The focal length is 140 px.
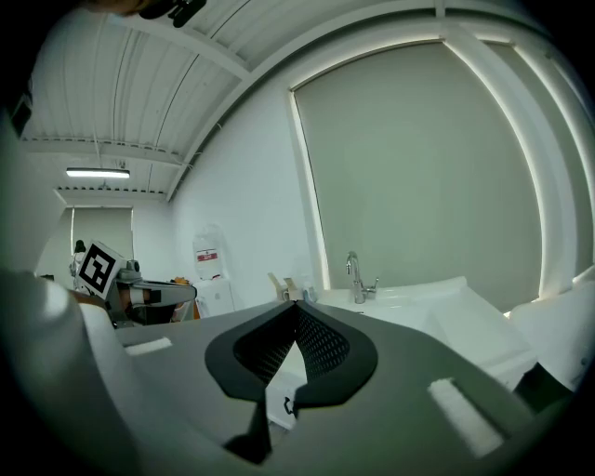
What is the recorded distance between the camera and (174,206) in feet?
9.42

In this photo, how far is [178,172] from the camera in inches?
81.52

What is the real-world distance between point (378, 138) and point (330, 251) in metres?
0.76

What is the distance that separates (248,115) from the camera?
1099 mm

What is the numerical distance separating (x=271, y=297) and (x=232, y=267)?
52.7cm

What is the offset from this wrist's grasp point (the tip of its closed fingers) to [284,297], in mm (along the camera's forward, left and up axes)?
(634, 74, -304)

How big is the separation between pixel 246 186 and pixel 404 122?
120.1 centimetres

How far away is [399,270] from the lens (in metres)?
0.65

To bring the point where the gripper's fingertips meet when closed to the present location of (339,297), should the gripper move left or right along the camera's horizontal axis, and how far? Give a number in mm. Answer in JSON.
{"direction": "right", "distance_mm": 220}

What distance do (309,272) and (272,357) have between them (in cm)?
73.3

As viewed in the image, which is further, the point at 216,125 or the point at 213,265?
the point at 216,125

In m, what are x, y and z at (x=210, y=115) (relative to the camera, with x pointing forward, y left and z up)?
(1.296, 1.121, 1.509)

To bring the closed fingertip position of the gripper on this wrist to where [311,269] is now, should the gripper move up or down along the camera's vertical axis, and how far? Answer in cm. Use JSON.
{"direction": "down", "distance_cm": 14.7}

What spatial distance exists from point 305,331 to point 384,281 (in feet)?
2.62

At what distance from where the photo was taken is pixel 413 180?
0.60m

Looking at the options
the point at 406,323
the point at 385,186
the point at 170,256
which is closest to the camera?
the point at 406,323

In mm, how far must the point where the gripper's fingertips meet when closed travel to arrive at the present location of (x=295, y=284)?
787

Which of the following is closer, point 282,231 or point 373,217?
point 373,217

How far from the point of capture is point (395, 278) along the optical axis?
66.3cm

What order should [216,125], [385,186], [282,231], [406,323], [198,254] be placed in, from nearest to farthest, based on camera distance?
[406,323]
[385,186]
[282,231]
[198,254]
[216,125]

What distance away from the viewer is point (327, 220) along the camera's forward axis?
0.88 m

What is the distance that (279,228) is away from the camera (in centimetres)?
90.6

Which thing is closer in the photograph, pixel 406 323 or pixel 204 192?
pixel 406 323

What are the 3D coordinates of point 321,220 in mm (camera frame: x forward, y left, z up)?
(902, -148, 86)

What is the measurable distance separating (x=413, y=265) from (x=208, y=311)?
5.199 feet

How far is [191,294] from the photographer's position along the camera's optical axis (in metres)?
0.19

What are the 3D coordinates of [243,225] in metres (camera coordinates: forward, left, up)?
(1.122, 0.461, 0.071)
